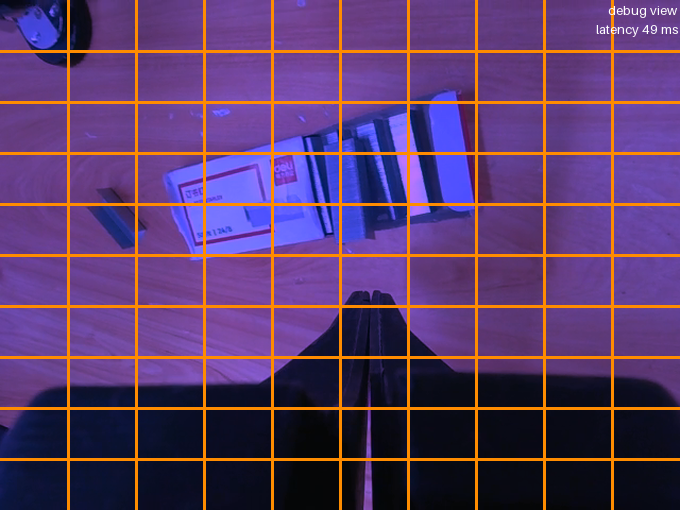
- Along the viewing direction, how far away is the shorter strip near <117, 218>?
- 21.9 cm
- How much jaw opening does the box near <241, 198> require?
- 3.8 cm
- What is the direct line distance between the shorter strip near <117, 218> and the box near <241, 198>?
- 8.3 cm
